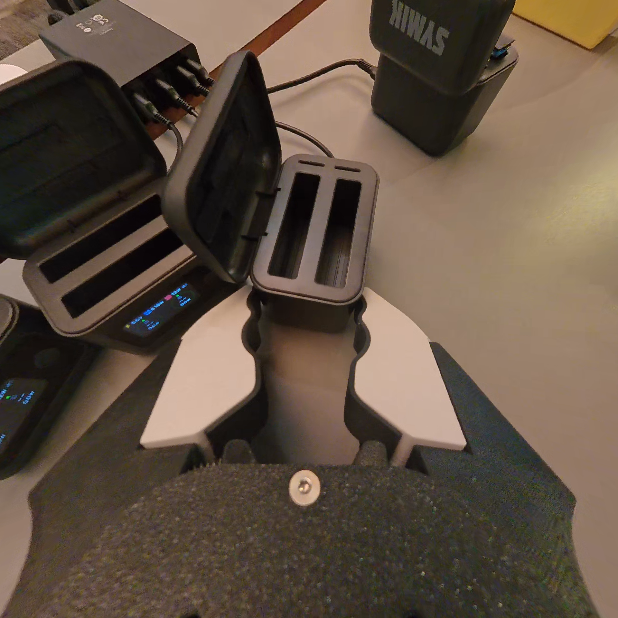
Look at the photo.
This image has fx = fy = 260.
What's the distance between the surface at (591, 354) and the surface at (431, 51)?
About 0.185 m.

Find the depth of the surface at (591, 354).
About 0.144 m.

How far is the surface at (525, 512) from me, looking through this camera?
About 0.050 m.

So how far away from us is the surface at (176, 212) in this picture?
About 0.071 m.

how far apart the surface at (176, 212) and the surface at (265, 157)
About 0.072 m.

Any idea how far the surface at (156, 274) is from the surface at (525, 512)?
About 0.128 m.

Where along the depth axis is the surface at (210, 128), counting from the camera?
About 0.078 m.

